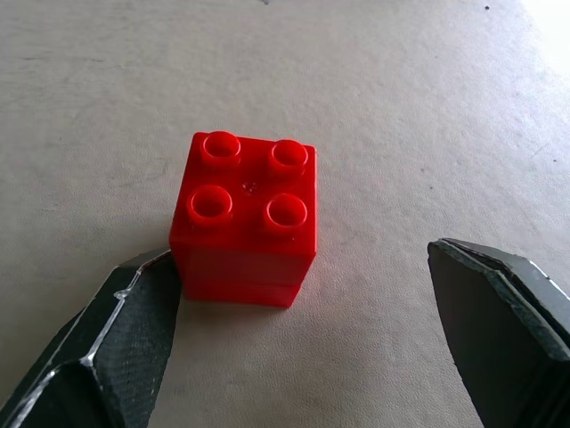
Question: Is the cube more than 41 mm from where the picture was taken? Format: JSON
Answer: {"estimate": true}

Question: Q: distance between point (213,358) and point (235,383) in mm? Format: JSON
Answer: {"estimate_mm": 9}

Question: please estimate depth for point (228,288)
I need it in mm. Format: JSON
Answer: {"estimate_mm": 92}

